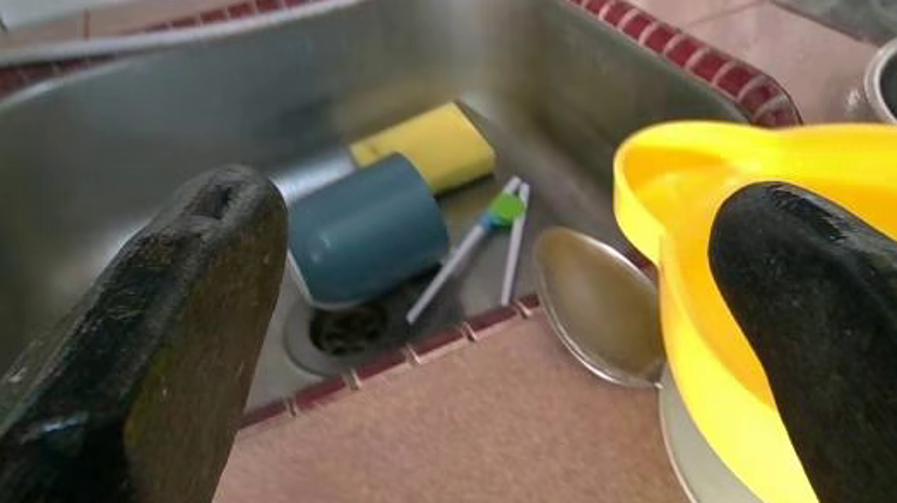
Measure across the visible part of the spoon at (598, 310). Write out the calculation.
Actual size ~ 4.4 cm
Endpoints: (590, 237), (607, 380)
Size in pixels = sqrt((607 - 590)**2 + (380 - 237)**2) = 144 px
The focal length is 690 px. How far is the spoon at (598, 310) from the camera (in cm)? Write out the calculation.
Depth = focal length * actual size / size in pixels = 690 * 4.4 / 144 = 21.1 cm
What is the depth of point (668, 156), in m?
0.193
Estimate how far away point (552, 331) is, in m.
0.220
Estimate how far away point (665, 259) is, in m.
0.157
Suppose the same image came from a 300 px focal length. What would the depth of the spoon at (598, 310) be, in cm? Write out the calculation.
Depth = focal length * actual size / size in pixels = 300 * 4.4 / 144 = 9.2 cm
